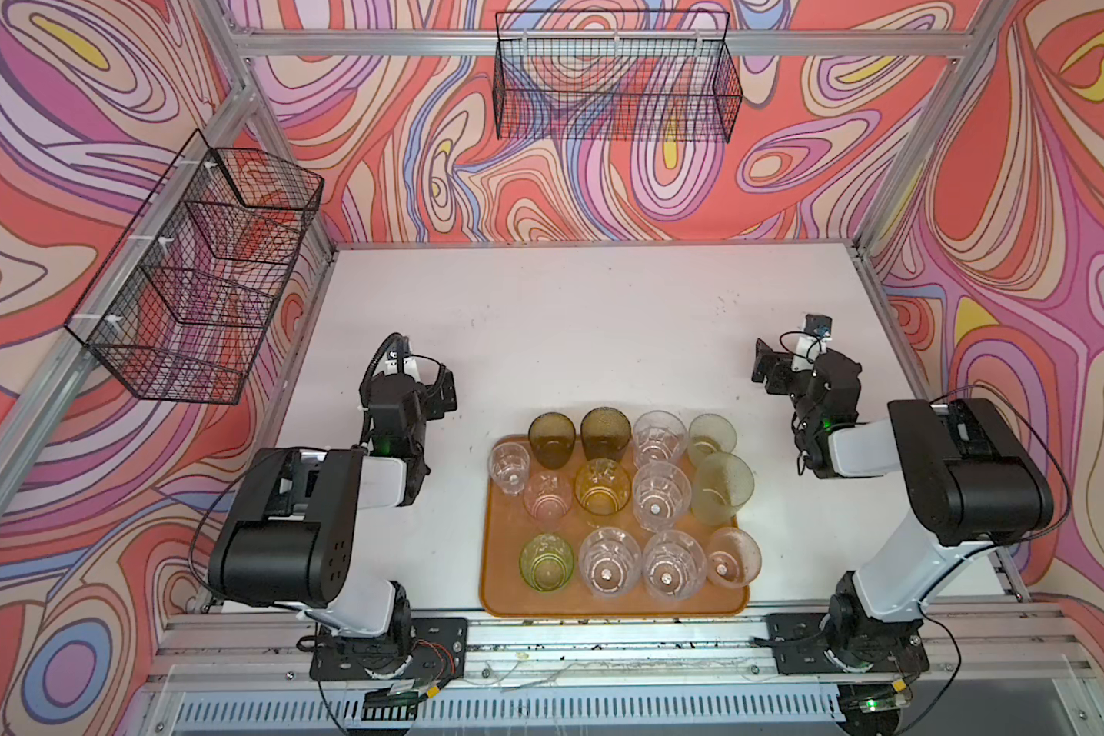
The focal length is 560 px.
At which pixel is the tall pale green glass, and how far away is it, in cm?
(722, 484), 87.6 cm
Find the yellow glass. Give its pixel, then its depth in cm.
(603, 487), 87.9 cm
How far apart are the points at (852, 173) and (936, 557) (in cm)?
81.2
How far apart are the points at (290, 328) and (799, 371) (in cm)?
95.2
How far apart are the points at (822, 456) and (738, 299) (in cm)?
44.4
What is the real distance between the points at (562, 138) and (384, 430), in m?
0.635
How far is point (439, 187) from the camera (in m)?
1.158
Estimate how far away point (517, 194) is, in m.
1.172
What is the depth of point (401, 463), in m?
0.687
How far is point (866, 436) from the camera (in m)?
0.658
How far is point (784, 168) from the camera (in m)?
1.138
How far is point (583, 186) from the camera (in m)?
1.162
